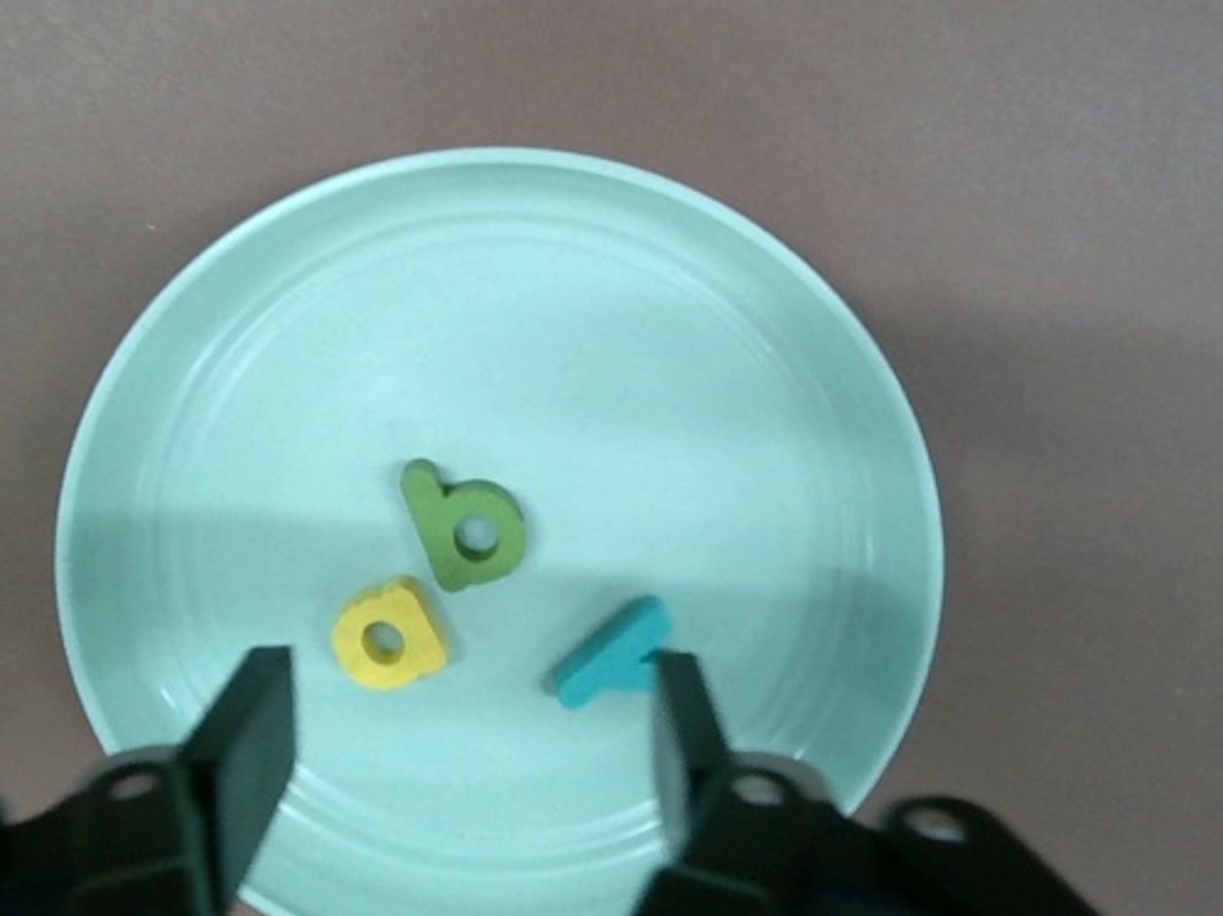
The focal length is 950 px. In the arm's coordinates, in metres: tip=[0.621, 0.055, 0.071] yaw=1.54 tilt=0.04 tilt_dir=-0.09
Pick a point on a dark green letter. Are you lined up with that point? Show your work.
Dark green letter: at (465, 529)
Going straight down, the gripper lands at: (494, 558)
Gap right in the image ≈ -0.007 m
Gap up in the image ≈ 0.007 m
Image right, in the arm's axes = (cos(yaw), sin(yaw)) = (cos(1.54), sin(1.54)) = (0.031, 1.000)
Image up, in the arm's axes = (-sin(yaw), cos(yaw)) = (-1.000, 0.031)
Move = gap right × image right + gap up × image up = -0.007 × (0.031, 1.000) + 0.007 × (-1.000, 0.031) = (-0.007, -0.007) m
Goal = tip + move = (0.621, 0.055) + (-0.007, -0.007) = (0.614, 0.048) m
Distance to move = √((-0.007)² + (-0.007)²) = 0.010 m
Lined up (within 0.02 m)? 0.010 < 0.02, so yes
